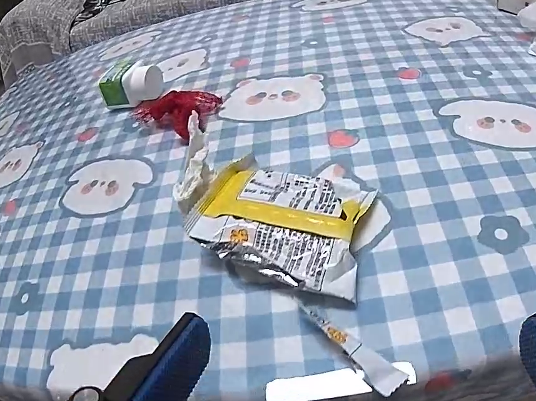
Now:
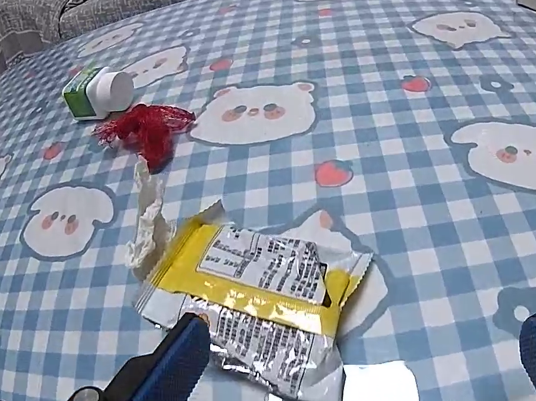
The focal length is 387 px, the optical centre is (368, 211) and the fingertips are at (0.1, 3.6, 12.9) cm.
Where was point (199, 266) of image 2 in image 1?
[239, 196]
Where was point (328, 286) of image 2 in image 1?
[344, 208]
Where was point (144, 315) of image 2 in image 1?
[191, 235]
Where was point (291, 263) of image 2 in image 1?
[314, 192]
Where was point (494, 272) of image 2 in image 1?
[477, 204]
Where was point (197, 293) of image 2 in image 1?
[239, 214]
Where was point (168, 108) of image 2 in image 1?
[199, 93]
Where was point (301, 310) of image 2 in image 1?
[323, 221]
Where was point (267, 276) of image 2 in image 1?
[295, 200]
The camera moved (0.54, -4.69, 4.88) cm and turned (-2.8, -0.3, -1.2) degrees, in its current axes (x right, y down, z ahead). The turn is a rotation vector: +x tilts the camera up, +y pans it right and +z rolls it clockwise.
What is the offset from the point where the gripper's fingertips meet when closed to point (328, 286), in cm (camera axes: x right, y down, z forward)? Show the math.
Match in image 1: (344, 208)
Lens distortion: small
Corrected for the turn = (344, 208) rotated by (2.8, 0.3, 1.2) degrees = (346, 189)
Disparity in y = 189 - 286 = -97 px
Pixels from centre = 189 - 211 = -22 px
Depth = (focal length * move down - pixels from centre * move ahead) / disparity = (387 * (-4.69) - (-22) * 4.88) / (-97) = (-1815.03 - (-107.36)) / (-97) = -1707.67 / (-97) = 17.6 cm
Right of the camera = (x - centre x) * depth / focal length = (328 - 368) * 17.6 / 387 = -1.8 cm
Down from the camera = (y - centre y) * depth / focal length = (286 - 211) * 17.6 / 387 = 3.4 cm
From the fingertips = (right, down, depth) - fingertips = (-1.8, 3.4, 17.6) - (0.1, 3.6, 12.9) = (-1.9, -0.2, 4.7) cm
Would the fingertips close on that exact spot? no
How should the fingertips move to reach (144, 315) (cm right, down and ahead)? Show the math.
Match in image 1: (191, 235)
Lens distortion: too large to triangulate
Depth by eye: about 15.4 cm
Right of the camera: about -10.5 cm
Down from the camera: about 4.8 cm
From the fingertips = (right, down, depth) - fingertips = (-10.5, 4.8, 15.4) - (0.1, 3.6, 12.9) = (-10.6, 1.2, 2.5) cm
Would the fingertips close on that exact spot? no
